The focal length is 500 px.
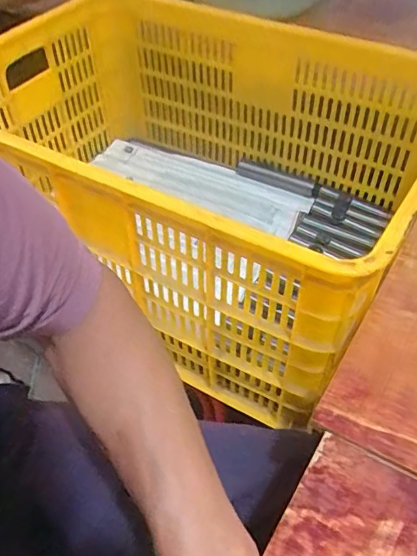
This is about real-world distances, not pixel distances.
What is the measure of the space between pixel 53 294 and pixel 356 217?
57.1 centimetres

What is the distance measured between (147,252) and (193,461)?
0.901 feet

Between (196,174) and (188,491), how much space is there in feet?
2.309

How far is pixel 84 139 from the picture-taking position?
0.883m

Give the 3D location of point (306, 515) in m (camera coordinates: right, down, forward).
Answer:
(0.069, 0.168, 0.344)

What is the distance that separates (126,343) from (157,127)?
0.697 meters

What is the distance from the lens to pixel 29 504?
1.518 feet

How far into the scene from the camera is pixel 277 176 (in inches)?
34.00

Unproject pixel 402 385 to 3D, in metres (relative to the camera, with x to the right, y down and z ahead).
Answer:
(0.161, 0.089, 0.413)

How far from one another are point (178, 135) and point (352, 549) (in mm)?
782

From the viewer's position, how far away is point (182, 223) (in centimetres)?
48.2

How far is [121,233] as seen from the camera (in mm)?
545

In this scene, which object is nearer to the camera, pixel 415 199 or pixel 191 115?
pixel 415 199

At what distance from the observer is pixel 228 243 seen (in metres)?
0.464

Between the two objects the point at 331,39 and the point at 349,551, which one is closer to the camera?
the point at 349,551

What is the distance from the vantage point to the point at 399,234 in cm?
42.7

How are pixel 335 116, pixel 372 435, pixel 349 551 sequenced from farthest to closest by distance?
1. pixel 335 116
2. pixel 372 435
3. pixel 349 551

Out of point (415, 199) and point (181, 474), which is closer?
point (181, 474)

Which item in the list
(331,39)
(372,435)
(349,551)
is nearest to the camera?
(349,551)

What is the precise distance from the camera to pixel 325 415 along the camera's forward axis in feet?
1.304

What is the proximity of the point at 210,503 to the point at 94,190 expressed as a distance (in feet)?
1.093

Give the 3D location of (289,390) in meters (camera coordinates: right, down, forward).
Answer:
(0.093, 0.129, 0.566)

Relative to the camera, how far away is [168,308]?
1.935ft
